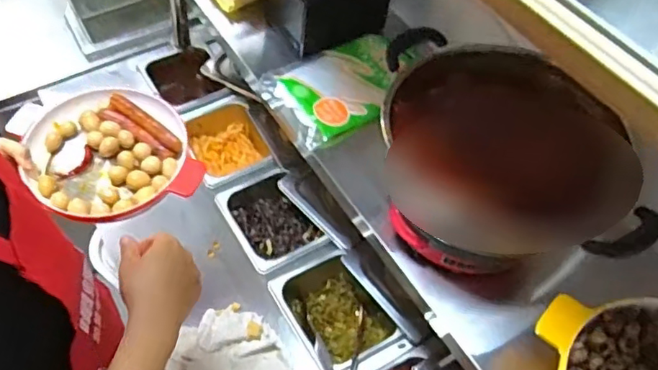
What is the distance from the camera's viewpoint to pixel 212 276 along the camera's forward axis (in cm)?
86.9

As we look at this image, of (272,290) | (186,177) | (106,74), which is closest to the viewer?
(186,177)

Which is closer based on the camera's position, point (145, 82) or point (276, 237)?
point (276, 237)

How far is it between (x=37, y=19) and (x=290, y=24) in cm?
86.5

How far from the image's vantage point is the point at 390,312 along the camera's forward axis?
0.86 metres

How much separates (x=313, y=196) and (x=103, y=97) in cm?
37.8

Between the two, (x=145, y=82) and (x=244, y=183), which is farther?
(x=145, y=82)

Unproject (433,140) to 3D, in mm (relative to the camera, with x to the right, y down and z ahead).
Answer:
(134, -58, 766)

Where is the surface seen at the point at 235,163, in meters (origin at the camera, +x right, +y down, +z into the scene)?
(-0.176, -0.040, 1.041)

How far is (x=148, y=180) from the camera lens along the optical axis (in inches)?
27.38

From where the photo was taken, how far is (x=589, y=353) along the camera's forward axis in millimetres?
568

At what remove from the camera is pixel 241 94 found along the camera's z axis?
110.1cm

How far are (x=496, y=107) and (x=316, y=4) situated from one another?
300mm

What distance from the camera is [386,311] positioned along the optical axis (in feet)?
2.83

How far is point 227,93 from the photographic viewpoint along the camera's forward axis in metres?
1.10

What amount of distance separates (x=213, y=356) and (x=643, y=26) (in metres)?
0.61

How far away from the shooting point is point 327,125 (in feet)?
2.60

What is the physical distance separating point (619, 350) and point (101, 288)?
516mm

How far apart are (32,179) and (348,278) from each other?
0.52 meters

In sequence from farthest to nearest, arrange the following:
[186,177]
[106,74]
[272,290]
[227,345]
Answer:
[106,74] → [272,290] → [227,345] → [186,177]

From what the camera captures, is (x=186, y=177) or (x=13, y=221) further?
(x=186, y=177)

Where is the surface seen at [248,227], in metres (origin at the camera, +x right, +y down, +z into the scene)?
(-0.141, 0.074, 0.970)

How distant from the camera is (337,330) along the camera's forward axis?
0.90m
